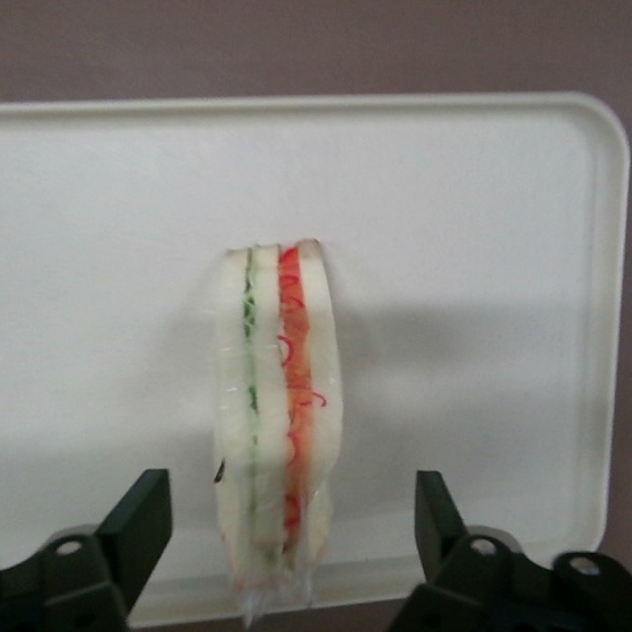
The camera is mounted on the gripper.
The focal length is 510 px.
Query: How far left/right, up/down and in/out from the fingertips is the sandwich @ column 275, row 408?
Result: left 1.0 cm; up 1.2 cm; forward 4.0 cm
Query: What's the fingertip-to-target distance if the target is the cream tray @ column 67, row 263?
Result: about 16.2 cm
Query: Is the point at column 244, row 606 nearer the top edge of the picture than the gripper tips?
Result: no
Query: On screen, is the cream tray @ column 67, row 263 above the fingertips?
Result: yes
